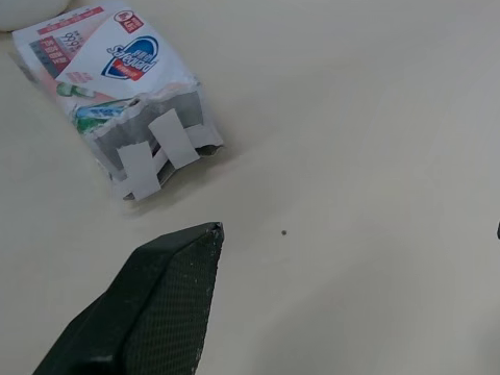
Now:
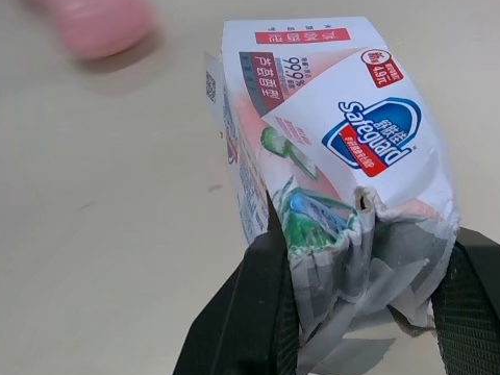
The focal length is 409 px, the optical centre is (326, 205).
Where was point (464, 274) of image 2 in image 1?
on the gripper
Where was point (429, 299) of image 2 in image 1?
on the gripper
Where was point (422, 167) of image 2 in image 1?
moved
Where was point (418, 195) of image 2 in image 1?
moved
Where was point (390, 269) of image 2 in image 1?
moved
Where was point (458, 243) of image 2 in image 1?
on the gripper
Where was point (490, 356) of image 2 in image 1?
on the gripper
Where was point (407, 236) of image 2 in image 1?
moved
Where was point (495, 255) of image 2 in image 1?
on the gripper
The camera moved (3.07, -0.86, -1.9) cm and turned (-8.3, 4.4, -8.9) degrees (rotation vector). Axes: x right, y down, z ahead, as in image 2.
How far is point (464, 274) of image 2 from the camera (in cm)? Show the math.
In image 1: it moves with the camera, so can't triangulate
Depth ≈ 7.3 cm
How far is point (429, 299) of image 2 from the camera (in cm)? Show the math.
In image 1: it moves with the camera, so can't triangulate
Depth ≈ 8.5 cm
